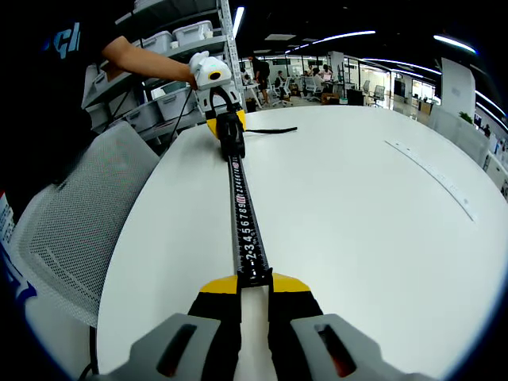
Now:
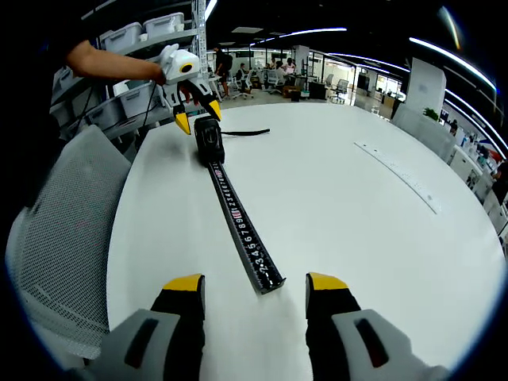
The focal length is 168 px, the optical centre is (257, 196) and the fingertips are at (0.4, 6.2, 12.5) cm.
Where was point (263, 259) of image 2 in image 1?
[254, 246]
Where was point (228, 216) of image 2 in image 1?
[232, 202]
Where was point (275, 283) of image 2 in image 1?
[259, 274]
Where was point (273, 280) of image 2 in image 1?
[257, 270]
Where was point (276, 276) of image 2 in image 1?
[262, 267]
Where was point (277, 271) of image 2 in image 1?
[266, 261]
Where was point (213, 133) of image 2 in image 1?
[233, 127]
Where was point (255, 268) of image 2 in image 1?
[242, 254]
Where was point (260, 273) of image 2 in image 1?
[245, 259]
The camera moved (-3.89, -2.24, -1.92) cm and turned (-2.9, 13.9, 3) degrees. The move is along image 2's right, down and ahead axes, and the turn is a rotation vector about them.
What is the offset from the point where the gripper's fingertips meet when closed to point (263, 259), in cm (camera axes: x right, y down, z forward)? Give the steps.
Match in image 1: (254, 246)
Lens distortion: small
Corrected for the turn = (254, 246) rotated by (2.9, -13.9, -3) degrees = (215, 239)
Parallax in x = 215 − 263 = -48 px
Pixels from centre = 215 − 257 = -42 px
Depth = (focal length × move right − pixels from centre × move ahead) / parallax = (168 × (-3.89) − (-42) × (-1.92)) / (-48) = (-653.52 − 80.64) / (-48) = -734.16 / (-48) = 15.3 cm
Right of the camera ≈ 0.6 cm
Down from the camera ≈ 6.0 cm
Offset = (right, down, depth) − fingertips = (0.6, 6.0, 15.3) − (0.4, 6.2, 12.5) = (0.2, -0.2, 2.8) cm
Would closing now pinch that exact spot? no
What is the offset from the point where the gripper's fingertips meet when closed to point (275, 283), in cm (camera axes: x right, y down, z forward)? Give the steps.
Match in image 1: (259, 274)
Lens distortion: small
Corrected for the turn = (259, 274) rotated by (2.9, -13.9, -3) degrees = (222, 266)
Parallax in x = 222 − 275 = -53 px
Pixels from centre = 222 − 257 = -35 px
Depth = (focal length × move right − pixels from centre × move ahead) / parallax = (168 × (-3.89) − (-35) × (-1.92)) / (-53) = (-653.52 − 67.2) / (-53) = -720.72 / (-53) = 13.6 cm
Right of the camera ≈ 1.7 cm
Down from the camera ≈ 7.9 cm
Offset = (right, down, depth) − fingertips = (1.7, 7.9, 13.6) − (0.4, 6.2, 12.5) = (1.3, 1.7, 1.1) cm
Would closing now pinch that exact spot? maybe
